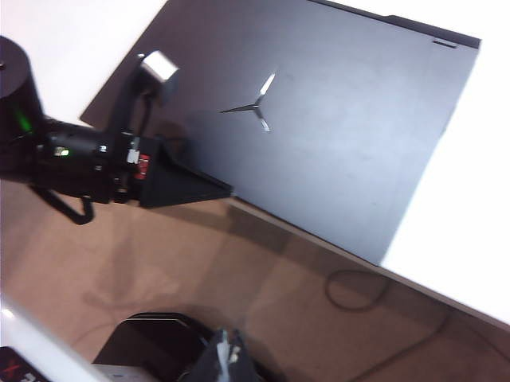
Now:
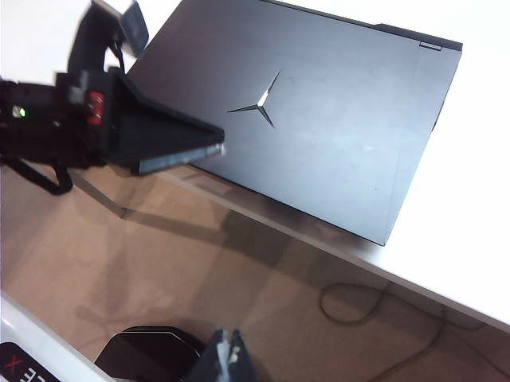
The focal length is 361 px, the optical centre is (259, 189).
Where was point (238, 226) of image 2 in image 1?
[243, 213]
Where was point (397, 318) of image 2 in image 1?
[403, 306]
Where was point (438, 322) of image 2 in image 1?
[445, 310]
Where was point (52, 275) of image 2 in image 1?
[59, 262]
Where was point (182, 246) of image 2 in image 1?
[186, 233]
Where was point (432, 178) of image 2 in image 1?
[440, 187]
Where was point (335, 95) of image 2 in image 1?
[337, 96]
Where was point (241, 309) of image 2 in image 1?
[246, 295]
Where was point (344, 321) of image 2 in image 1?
[350, 309]
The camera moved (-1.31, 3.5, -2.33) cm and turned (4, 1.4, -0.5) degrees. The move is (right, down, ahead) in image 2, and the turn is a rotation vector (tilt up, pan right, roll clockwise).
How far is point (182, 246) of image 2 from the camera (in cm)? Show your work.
Match in image 1: (186, 233)
Lens distortion: small
With the camera's turn undone = (186, 233) rotated by (-4, -1.4, 0.5) degrees = (175, 258)
Disparity in y = 258 − 246 = 12 px
Pixels from centre = 258 − 189 = 69 px
Depth = (focal length × move down − pixels from centre × move ahead) ÷ disparity = (361 × 3.5 − 69 × (-2.33)) ÷ 12 = (1263.5 − (-160.77)) ÷ 12 = 1424.27 ÷ 12 = 118.7 cm
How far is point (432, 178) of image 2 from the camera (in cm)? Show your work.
Match in image 1: (440, 187)
Lens distortion: small
With the camera's turn undone = (440, 187) rotated by (-4, -1.4, 0.5) degrees = (429, 214)
Disparity in y = 214 − 178 = 36 px
Pixels from centre = 214 − 189 = 25 px
Depth = (focal length × move down − pixels from centre × move ahead) ÷ disparity = (361 × 3.5 − 25 × (-2.33)) ÷ 36 = (1263.5 − (-58.25)) ÷ 36 = 1321.75 ÷ 36 = 36.7 cm
